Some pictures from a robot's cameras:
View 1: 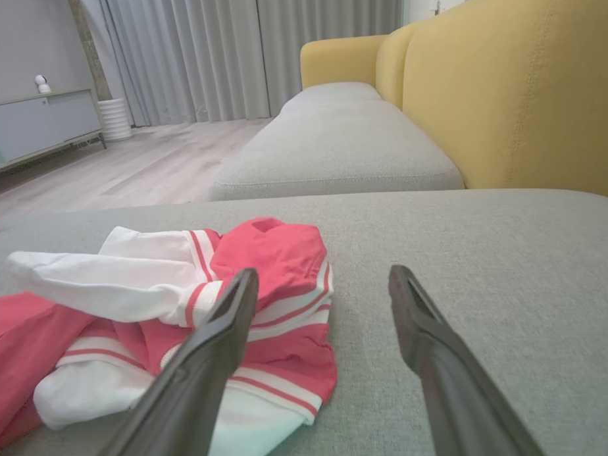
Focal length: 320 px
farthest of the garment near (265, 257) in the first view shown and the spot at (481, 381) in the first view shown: The garment near (265, 257) in the first view shown.
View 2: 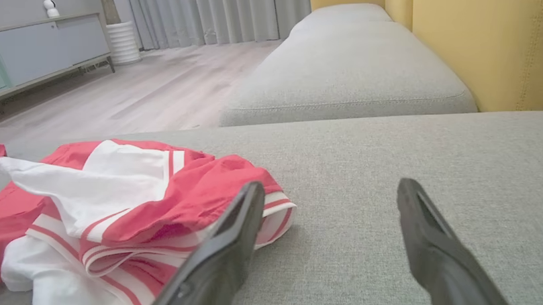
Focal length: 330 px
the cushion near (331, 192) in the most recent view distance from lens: 11.7 in.
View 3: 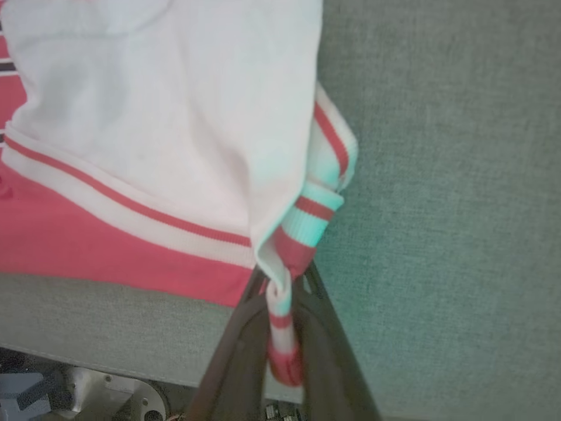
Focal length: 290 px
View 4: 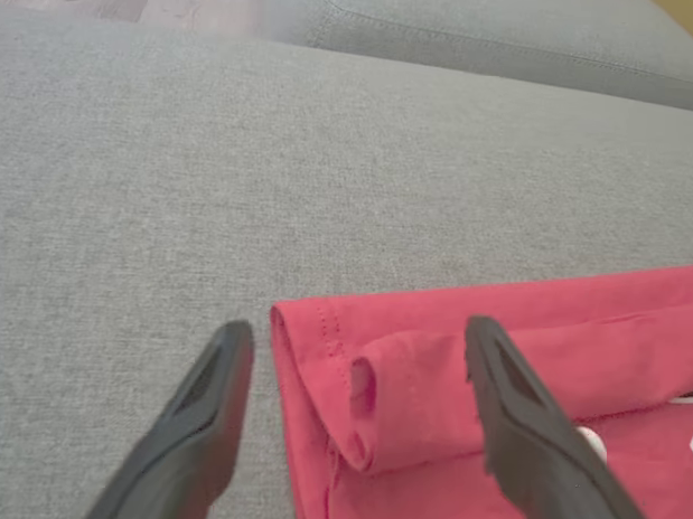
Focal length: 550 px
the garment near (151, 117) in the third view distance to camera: 4.4 in.
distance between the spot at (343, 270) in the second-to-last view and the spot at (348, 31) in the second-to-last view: 3.8 in.
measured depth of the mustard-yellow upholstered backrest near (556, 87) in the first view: 19.5 in.
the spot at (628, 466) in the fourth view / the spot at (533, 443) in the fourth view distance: 4.6 in.
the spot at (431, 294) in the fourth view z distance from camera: 7.6 in.
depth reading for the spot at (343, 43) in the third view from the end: 41.7 in.
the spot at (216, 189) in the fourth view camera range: 9.1 in.
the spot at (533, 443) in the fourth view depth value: 2.9 in.
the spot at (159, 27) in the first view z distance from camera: 138.7 in.
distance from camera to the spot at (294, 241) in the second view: 9.9 in.
